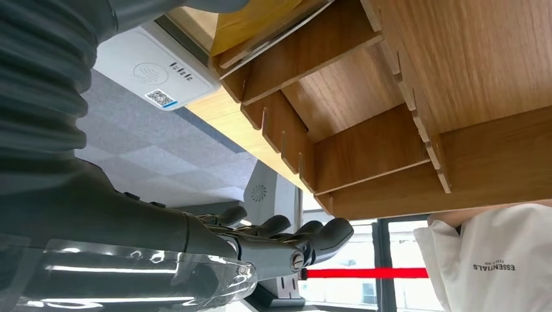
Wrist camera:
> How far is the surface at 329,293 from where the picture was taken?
Depth: 386.0 centimeters.
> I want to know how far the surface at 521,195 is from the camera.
Estimated at 17.1 centimeters.
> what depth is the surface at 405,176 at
I'd say 22.5 centimeters.
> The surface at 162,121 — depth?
It's roughly 200.3 centimeters from the lens.
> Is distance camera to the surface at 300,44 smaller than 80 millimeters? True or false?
False.
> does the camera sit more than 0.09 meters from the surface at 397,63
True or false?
True.
